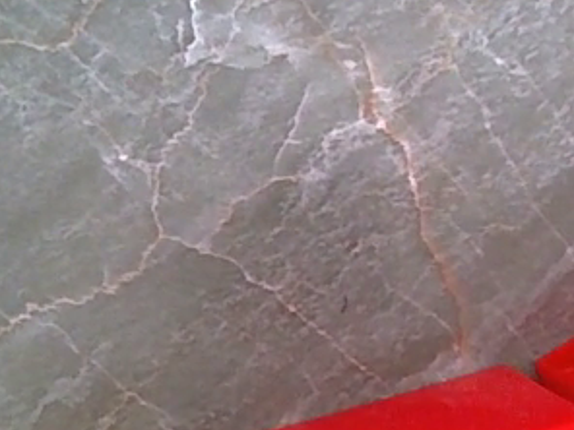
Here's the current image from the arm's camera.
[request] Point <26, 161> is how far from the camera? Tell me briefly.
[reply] Roughly 103 mm.
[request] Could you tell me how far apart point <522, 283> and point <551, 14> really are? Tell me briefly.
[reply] 37 mm
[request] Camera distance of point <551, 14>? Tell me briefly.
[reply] Estimated at 104 mm.
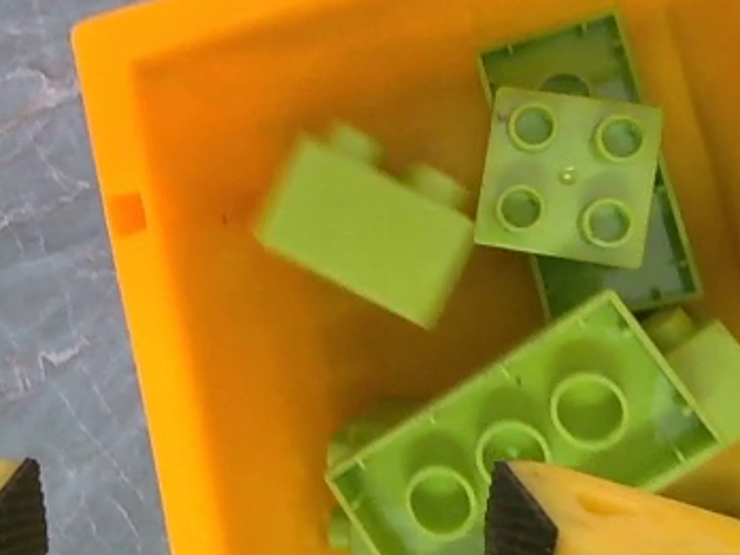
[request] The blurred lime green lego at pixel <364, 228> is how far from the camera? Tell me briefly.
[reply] Roughly 140 mm.
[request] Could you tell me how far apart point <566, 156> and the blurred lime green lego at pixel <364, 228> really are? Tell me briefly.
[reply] 48 mm
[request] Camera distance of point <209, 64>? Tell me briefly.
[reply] Estimated at 142 mm.
